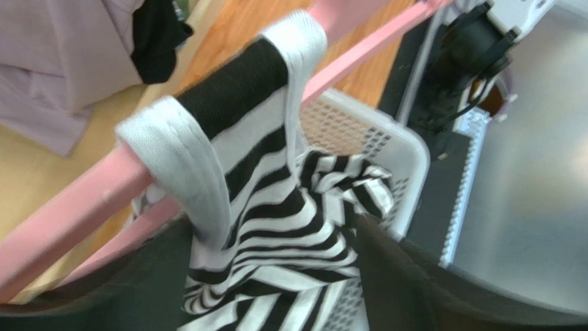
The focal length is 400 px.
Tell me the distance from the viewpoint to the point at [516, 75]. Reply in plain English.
Measured from the camera, the point at [516, 75] is 681 mm away.

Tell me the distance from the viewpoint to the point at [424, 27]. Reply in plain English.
Measured from the camera, the point at [424, 27] is 674 mm away.

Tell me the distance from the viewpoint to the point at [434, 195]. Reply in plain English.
Measured from the camera, the point at [434, 195] is 576 mm away.

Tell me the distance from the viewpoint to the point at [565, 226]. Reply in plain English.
Measured from the camera, the point at [565, 226] is 601 mm away.

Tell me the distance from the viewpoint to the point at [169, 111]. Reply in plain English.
Measured from the camera, the point at [169, 111] is 93 mm away.

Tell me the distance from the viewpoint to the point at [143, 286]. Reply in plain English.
Measured from the camera, the point at [143, 286] is 82 mm away.

